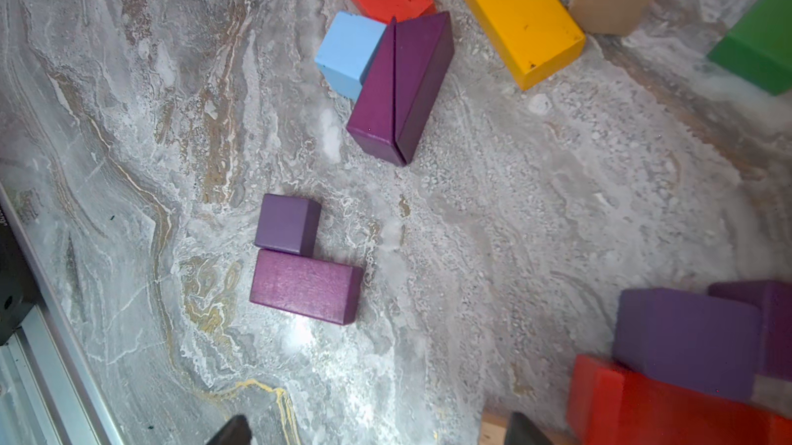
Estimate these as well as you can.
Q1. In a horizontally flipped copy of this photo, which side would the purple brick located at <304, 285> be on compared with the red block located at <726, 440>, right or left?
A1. right

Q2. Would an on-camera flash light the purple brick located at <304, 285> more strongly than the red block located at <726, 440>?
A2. no

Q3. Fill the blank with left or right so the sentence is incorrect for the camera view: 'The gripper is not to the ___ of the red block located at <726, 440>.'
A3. left

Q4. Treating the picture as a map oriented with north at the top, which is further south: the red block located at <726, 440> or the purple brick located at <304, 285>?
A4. the red block

